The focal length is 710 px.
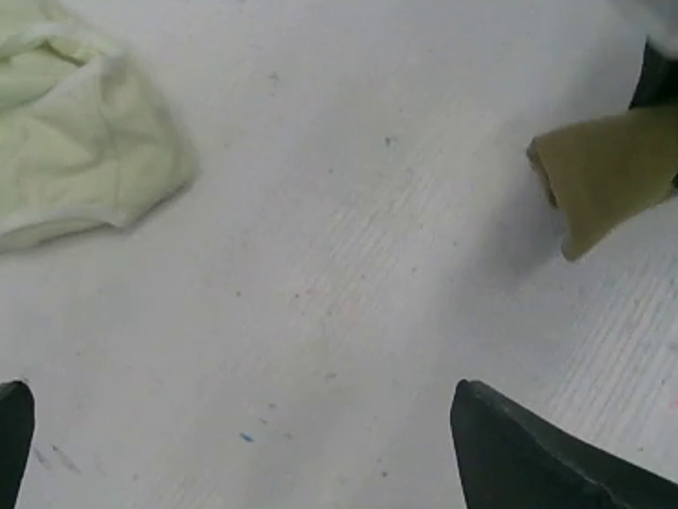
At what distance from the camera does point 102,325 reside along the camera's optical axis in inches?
13.03

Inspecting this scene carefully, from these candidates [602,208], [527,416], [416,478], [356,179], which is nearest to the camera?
[527,416]

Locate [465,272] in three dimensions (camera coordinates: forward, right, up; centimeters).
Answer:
(34.2, 5.9, -0.9)

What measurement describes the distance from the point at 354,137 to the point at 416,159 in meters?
0.033

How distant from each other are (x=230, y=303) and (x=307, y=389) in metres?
0.054

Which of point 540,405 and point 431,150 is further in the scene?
point 431,150

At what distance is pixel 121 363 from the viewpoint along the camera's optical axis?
1.072 ft

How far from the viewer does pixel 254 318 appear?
1.095 ft

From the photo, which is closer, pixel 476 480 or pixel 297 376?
pixel 476 480

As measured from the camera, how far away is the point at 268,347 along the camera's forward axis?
331 millimetres

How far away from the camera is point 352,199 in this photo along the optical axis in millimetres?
350

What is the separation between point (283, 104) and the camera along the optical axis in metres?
0.362

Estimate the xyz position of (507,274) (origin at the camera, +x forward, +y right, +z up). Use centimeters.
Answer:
(34.2, 7.9, -1.0)

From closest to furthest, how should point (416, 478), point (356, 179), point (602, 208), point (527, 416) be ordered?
point (527, 416) → point (602, 208) → point (416, 478) → point (356, 179)

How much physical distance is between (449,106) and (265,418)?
0.178m

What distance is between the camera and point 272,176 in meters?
0.352

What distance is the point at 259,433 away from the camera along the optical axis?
1.053ft

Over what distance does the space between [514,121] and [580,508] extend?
0.966 ft

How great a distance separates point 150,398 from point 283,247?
95mm

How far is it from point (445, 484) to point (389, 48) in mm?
216

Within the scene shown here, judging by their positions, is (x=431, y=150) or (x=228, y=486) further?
(x=431, y=150)

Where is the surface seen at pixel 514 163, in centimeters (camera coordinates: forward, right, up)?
(35.6, 8.5, 4.4)

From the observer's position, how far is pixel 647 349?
1.098 ft
